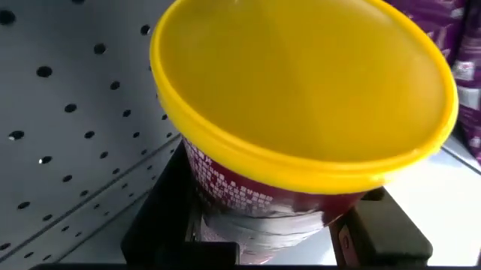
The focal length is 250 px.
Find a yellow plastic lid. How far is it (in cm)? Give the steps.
Position in the image: (353, 112)
Edge pixels: (160, 96), (456, 96)
Span in pixels = 456 − 160 = 296 px
True span ≈ 6.5 cm
Distance from the camera = focal length × true span ÷ span in pixels = 250 × 6.5 ÷ 296 = 5.5 cm
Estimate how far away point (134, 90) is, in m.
0.147
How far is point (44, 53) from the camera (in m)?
0.098
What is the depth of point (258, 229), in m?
0.076
